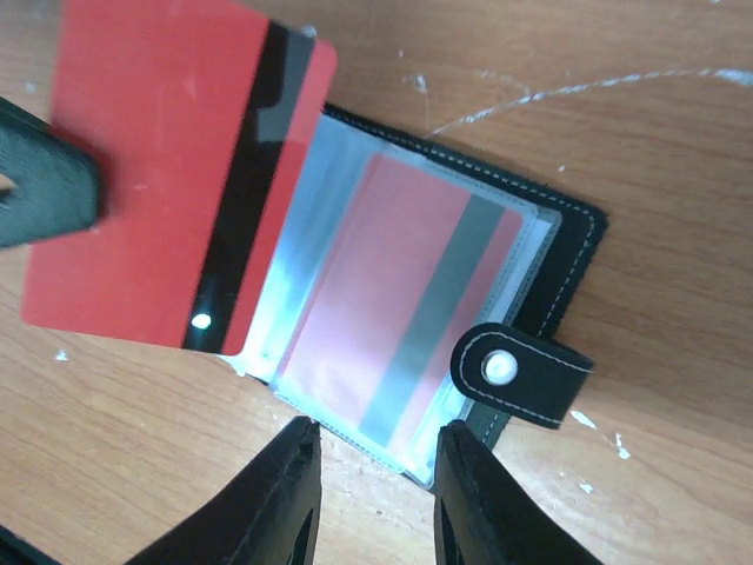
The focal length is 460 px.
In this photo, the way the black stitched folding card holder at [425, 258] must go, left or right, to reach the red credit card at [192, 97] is left.
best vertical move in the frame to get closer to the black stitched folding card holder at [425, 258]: up
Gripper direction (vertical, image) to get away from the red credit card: down.
